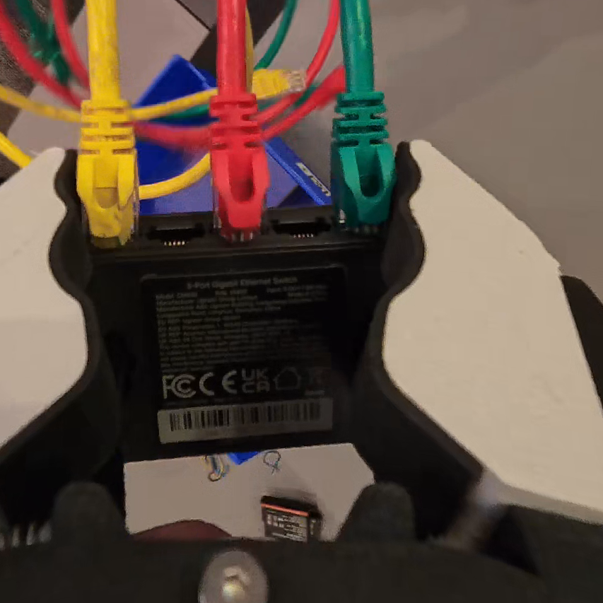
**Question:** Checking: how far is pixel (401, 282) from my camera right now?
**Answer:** 10.0 centimetres

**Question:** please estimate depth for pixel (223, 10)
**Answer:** 10.7 centimetres

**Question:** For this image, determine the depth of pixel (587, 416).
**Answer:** 7.5 centimetres

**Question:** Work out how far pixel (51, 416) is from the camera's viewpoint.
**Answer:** 6.8 centimetres

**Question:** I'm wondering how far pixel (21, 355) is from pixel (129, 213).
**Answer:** 4.5 centimetres

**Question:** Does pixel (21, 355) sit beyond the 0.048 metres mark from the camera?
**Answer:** yes

